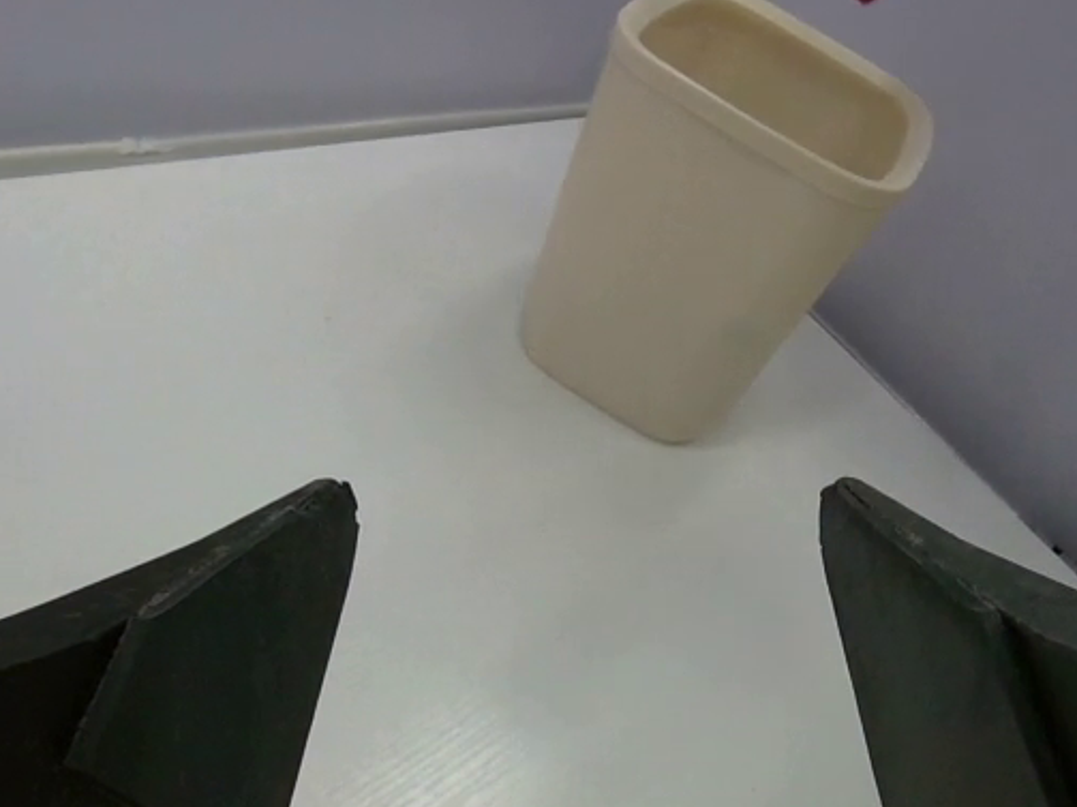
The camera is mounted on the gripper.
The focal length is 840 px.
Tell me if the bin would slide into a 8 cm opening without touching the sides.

No.

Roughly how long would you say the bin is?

Best guess, 31.9 cm.

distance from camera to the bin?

The bin sits about 51.7 cm away.

